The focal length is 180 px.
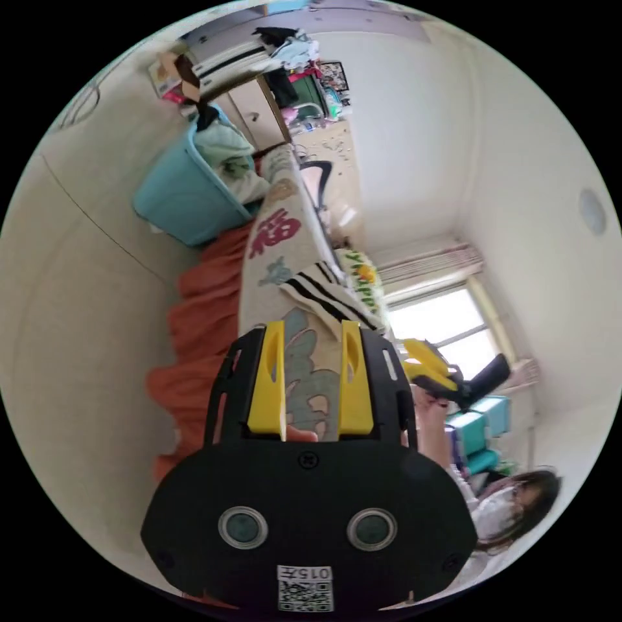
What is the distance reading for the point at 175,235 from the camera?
467mm

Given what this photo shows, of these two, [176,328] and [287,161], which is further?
[287,161]

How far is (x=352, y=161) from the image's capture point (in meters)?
1.45

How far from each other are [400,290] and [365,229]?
3.264 feet

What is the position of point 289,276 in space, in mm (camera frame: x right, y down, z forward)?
(-39, -68, 291)

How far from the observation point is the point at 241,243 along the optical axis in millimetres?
473

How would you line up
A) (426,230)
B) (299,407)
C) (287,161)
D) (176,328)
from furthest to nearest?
(426,230) > (287,161) > (176,328) > (299,407)

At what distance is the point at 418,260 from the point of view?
2.42m

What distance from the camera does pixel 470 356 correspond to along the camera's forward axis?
6.550 feet

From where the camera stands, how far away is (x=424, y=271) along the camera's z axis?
2.33m

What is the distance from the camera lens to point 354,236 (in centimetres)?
235.3

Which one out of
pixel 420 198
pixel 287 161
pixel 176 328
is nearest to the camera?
pixel 176 328

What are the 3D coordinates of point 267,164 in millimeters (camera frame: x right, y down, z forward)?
(-247, -825, 758)

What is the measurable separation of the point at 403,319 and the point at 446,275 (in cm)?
94.9

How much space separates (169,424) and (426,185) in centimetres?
305.8

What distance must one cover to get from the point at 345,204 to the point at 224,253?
1.92 meters

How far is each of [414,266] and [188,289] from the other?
2.80 meters

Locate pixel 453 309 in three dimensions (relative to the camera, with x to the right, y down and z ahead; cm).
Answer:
(217.0, -12.8, 233.2)

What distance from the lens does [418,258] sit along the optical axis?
95.58 inches

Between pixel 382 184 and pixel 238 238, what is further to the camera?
pixel 382 184

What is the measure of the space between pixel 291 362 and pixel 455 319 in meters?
2.98

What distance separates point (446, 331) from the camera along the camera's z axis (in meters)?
2.25

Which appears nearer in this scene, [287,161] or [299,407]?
[299,407]
